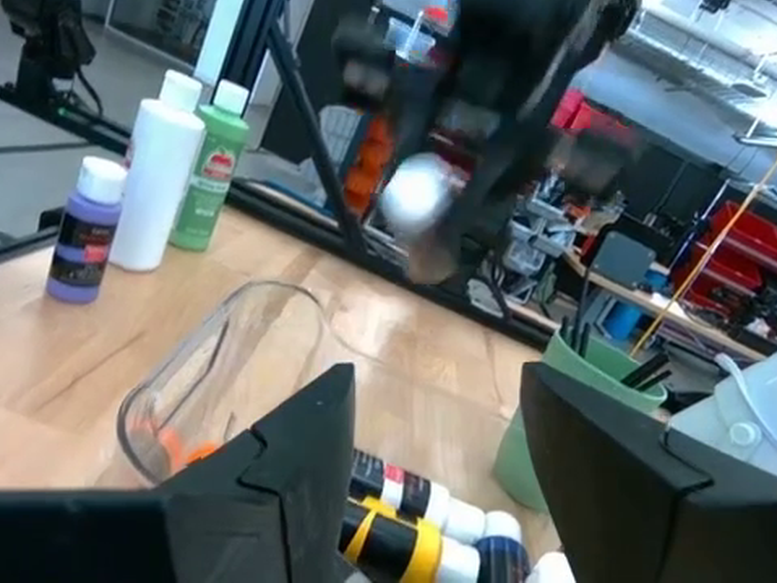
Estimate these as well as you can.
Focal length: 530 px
From the camera's view, to catch the small purple bottle at column 85, row 233 before it topples sideways into the green bottle at column 223, row 114, put the support on its right or left side?
right
Going to the small purple bottle at column 85, row 233 after the green bottle at column 223, row 114, would the gripper head right or left?
left
